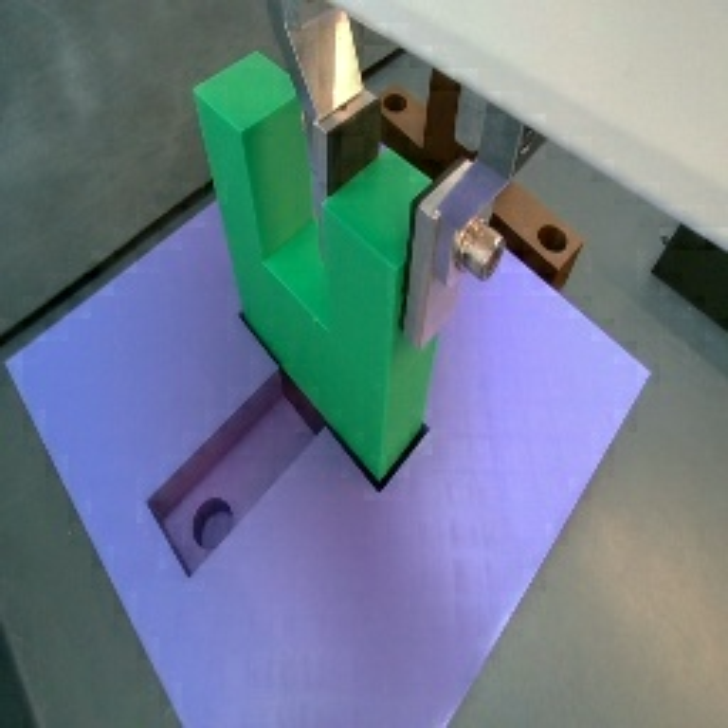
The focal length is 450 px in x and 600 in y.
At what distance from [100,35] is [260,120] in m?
0.224

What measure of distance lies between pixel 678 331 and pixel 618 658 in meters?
0.175

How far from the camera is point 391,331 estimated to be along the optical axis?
142mm

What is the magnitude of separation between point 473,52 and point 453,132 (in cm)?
25.5

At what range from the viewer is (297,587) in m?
0.178

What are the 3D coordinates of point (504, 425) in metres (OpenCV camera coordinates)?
(0.070, 0.020, 0.208)

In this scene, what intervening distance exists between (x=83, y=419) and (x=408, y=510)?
0.154m

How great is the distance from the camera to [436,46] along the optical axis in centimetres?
7.4

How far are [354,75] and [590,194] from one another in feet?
0.955

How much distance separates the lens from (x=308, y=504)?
192 millimetres

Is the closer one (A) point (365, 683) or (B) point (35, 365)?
(A) point (365, 683)

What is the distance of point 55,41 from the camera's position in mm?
289

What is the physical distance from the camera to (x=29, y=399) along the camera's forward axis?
21.2 centimetres

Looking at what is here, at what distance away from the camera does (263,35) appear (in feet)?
1.182

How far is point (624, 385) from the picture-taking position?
0.217 metres

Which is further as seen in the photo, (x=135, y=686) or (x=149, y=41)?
(x=149, y=41)

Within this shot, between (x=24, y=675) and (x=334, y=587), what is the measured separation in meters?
0.160

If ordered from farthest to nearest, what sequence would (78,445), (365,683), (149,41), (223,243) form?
(149,41)
(223,243)
(78,445)
(365,683)

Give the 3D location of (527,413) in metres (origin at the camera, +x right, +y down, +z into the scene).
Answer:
(0.081, 0.017, 0.210)

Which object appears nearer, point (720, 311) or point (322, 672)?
point (322, 672)

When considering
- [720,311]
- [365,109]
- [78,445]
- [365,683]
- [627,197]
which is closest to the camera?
[365,109]

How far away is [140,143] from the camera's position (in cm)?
32.0

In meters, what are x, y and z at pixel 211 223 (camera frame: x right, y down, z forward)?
(-0.084, -0.064, 0.261)
